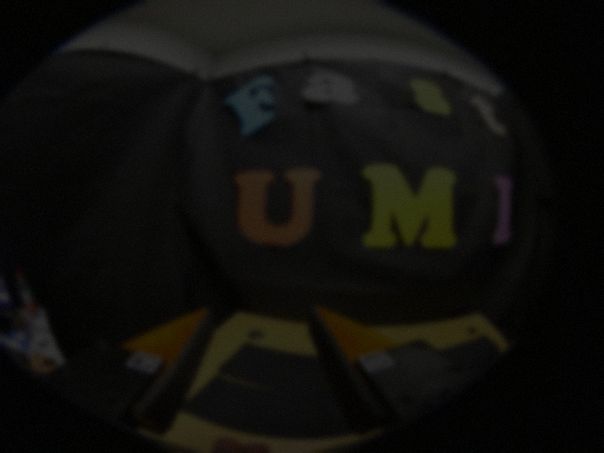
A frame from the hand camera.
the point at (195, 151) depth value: 71.9 cm
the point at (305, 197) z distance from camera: 65.5 cm
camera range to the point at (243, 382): 31.5 cm
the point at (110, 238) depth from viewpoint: 48.1 cm
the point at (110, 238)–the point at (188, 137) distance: 60.8 cm
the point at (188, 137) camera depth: 72.5 cm
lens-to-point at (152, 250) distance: 62.8 cm
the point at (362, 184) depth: 62.9 cm
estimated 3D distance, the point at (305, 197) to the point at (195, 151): 53.5 cm
